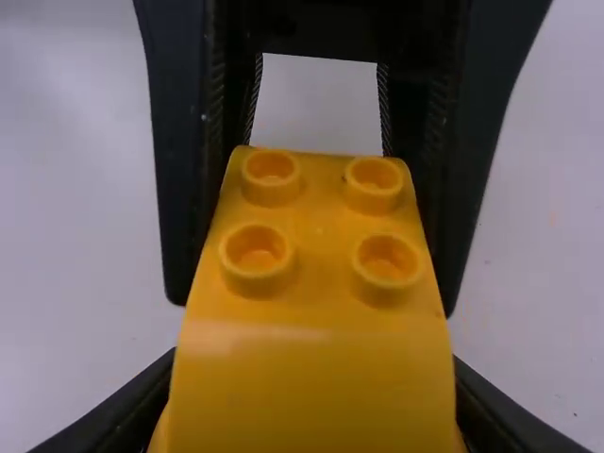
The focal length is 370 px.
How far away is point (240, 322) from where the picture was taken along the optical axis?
0.159 feet

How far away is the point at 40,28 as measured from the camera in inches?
9.52

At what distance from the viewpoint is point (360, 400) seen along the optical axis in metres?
0.044

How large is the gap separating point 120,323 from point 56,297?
0.025 m

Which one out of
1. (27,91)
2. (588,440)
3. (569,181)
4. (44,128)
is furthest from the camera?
(27,91)

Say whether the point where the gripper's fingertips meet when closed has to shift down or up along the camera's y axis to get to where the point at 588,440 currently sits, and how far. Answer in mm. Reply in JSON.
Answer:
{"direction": "down", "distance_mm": 18}

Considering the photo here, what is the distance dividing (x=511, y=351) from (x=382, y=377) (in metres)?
0.082

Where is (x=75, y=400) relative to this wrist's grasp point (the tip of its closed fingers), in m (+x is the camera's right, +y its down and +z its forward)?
(-0.062, 0.011, 0.004)

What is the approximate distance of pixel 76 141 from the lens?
0.551 ft

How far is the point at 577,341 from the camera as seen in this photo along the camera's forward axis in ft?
0.358

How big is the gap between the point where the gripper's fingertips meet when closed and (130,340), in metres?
0.054

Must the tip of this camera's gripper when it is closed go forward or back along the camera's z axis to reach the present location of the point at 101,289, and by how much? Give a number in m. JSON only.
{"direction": "forward", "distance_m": 0.025}

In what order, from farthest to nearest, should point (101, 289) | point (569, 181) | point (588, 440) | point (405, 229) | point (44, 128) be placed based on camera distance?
point (44, 128), point (569, 181), point (101, 289), point (588, 440), point (405, 229)

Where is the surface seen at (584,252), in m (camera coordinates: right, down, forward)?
(0.100, 0.008, 0.129)

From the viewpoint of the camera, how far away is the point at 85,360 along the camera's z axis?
0.105m

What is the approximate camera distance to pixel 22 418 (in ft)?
0.314

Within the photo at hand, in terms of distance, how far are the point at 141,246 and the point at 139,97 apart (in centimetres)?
9.9

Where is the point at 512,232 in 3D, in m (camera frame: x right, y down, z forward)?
(0.077, 0.001, 0.135)

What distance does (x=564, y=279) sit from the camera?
12.2 centimetres

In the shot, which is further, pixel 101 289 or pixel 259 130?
pixel 259 130

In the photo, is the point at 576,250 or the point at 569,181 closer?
the point at 576,250

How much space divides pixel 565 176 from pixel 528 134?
2.9 cm

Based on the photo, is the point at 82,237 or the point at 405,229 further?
the point at 82,237

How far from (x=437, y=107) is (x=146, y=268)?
0.105m

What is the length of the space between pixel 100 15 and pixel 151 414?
0.285 m

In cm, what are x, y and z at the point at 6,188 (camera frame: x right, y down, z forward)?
(-12.1, -1.7, 14.9)

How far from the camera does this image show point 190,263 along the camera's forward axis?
0.060 m
